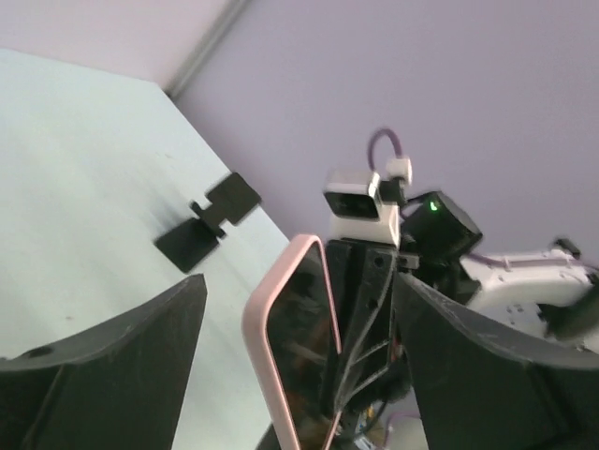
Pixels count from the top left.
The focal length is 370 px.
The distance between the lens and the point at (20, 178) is 451 millimeters.
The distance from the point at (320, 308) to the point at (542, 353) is 163 millimeters.
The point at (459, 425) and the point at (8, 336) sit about 399 millimeters from each other.
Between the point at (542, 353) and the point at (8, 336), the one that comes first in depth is the point at (542, 353).
